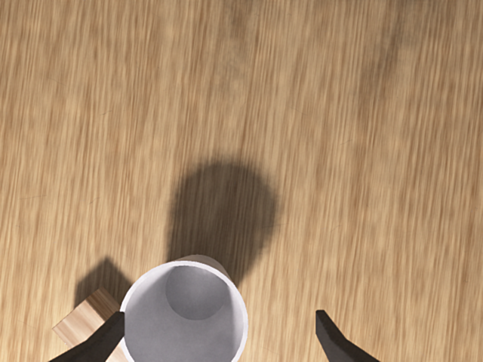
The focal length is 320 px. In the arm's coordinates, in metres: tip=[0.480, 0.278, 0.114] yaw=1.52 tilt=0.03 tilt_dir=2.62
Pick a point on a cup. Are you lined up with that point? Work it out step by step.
Cup: pixel (185, 314)
Going straight down, the gripper lands at: (224, 280)
Gap right in the picture ≈ -0.038 m
Gap up in the picture ≈ -0.051 m
Picture right, in the arm's axes = (cos(yaw), sin(yaw)) = (cos(1.52), sin(1.52)) = (0.051, 0.999)
Picture up, in the arm's axes = (-sin(yaw), cos(yaw)) = (-0.999, 0.051)
Move = gap right × picture right + gap up × picture up = -0.038 × (0.051, 0.999) + (-0.051) × (-0.999, 0.051) = (0.049, -0.041) m
New position = tip + move = (0.480, 0.278) + (0.049, -0.041) = (0.529, 0.237) m
Length of the move = √(0.049² + (-0.041)²) = 0.064 m
Lined up (within 0.02 m)? 0.064 ≥ 0.02, so no
